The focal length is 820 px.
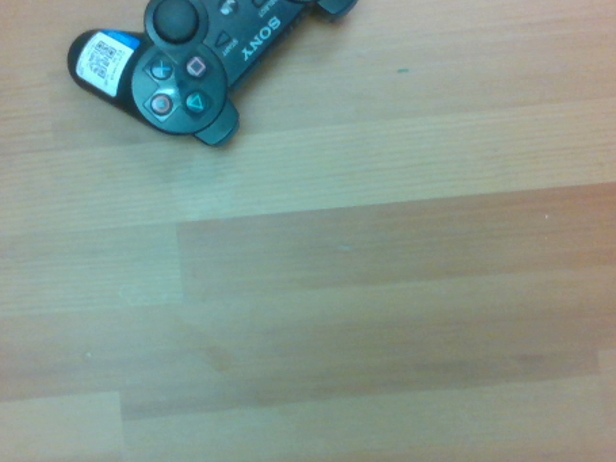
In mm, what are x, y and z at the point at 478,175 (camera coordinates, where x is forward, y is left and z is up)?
(493, -100, 33)

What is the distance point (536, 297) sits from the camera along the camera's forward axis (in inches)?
19.45

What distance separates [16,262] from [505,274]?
0.943 ft

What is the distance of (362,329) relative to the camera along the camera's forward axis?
487mm

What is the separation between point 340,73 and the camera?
491 millimetres

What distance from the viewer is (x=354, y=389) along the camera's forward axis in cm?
48.6

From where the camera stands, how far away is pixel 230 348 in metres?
0.482

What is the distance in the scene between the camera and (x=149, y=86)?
0.448m

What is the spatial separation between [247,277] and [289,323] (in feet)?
0.121

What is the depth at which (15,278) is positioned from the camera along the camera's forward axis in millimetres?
473

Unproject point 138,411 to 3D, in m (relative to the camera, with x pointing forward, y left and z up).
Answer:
(0.478, 0.100, -0.106)

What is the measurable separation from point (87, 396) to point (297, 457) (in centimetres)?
12.9

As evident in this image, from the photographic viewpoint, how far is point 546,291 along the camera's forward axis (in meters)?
0.494

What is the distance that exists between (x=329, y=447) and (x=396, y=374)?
0.058 metres

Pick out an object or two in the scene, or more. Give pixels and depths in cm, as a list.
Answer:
- black game controller (218, 44): 45.4 cm
